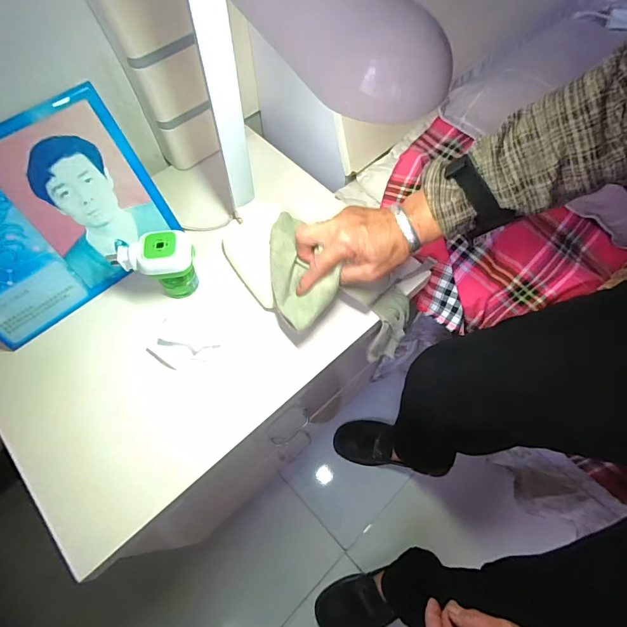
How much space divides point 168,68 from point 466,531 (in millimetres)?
900

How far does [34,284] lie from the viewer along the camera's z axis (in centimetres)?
45.7

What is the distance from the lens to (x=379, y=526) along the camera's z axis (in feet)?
2.62

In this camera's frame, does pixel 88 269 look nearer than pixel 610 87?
No

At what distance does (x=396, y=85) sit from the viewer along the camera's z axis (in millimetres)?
149

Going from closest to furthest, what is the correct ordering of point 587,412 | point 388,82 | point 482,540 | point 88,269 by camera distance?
point 388,82 → point 587,412 → point 88,269 → point 482,540

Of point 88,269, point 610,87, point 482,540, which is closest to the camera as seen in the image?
point 610,87

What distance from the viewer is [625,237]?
0.54m

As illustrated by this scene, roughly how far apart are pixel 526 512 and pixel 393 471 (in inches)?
9.90

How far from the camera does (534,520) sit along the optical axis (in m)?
0.72

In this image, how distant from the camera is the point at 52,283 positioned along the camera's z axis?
46.7 centimetres

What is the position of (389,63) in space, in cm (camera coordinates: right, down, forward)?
(2.8, -9.4, 14.9)

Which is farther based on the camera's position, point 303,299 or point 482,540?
point 482,540

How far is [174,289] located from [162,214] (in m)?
0.10

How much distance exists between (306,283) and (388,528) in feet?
1.99

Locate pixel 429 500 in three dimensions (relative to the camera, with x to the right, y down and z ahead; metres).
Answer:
(0.237, 0.381, 0.809)

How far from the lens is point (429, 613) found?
0.37 m

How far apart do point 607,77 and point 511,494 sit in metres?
0.72

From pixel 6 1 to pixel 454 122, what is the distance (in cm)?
55.4

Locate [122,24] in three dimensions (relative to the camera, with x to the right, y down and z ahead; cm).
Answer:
(-20.5, -31.0, 42.5)

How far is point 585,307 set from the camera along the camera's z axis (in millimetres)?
464

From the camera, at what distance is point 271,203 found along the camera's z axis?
1.708 feet

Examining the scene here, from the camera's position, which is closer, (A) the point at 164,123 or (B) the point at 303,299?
(B) the point at 303,299
